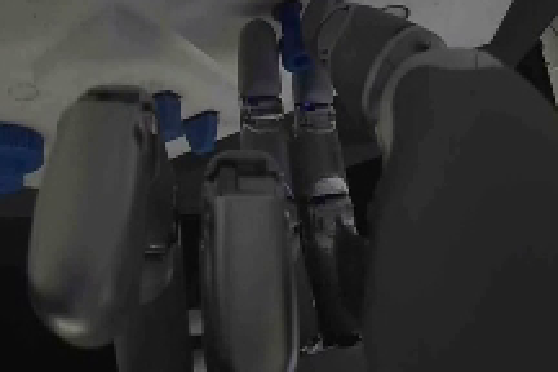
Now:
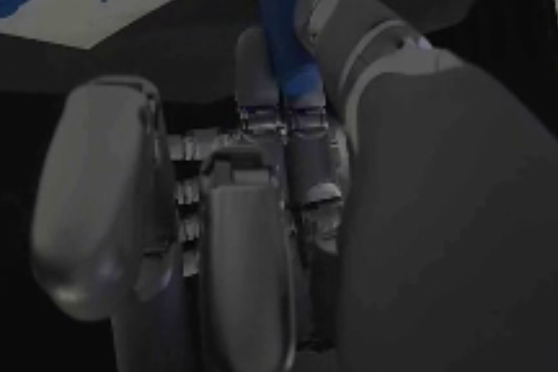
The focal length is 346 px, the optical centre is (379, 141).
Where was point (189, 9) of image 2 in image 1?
[200, 159]
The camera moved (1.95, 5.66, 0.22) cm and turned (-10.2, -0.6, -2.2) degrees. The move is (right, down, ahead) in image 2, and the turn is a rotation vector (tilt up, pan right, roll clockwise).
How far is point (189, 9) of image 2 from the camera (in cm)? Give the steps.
In image 1: (200, 159)
Lens distortion: too large to triangulate
Depth by eye ≈ 29.7 cm
